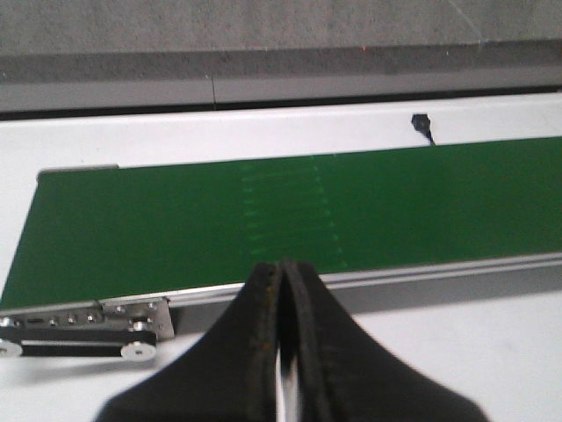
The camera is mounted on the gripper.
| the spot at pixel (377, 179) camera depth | 44 centimetres |
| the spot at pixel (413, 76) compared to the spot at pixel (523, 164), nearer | the spot at pixel (523, 164) |
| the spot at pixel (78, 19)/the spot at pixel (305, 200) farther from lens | the spot at pixel (78, 19) |
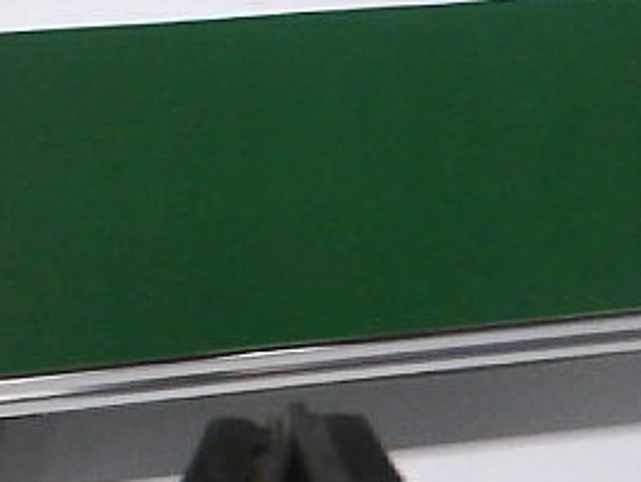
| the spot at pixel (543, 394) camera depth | 43 centimetres |
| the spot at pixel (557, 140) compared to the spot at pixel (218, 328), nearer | the spot at pixel (218, 328) |
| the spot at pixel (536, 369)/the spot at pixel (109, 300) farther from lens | the spot at pixel (536, 369) |
